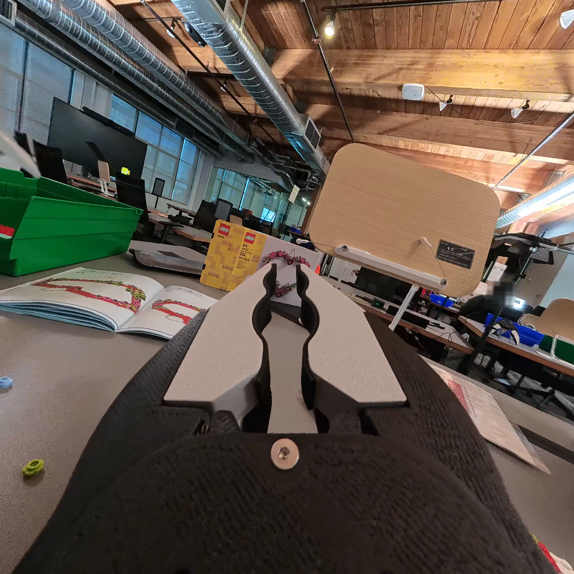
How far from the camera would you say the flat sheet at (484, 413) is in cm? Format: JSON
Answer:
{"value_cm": 36.3}
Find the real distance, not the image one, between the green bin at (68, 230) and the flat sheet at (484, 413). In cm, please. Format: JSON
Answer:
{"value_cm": 66.7}
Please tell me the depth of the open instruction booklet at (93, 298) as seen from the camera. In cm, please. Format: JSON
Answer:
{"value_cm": 27.5}
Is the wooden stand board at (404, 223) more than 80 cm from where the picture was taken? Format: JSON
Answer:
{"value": false}
